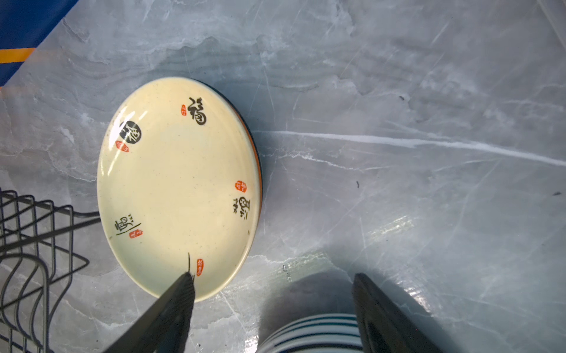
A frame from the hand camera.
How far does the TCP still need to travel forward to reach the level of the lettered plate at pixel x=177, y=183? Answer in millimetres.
83 mm
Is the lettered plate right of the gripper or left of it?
Left
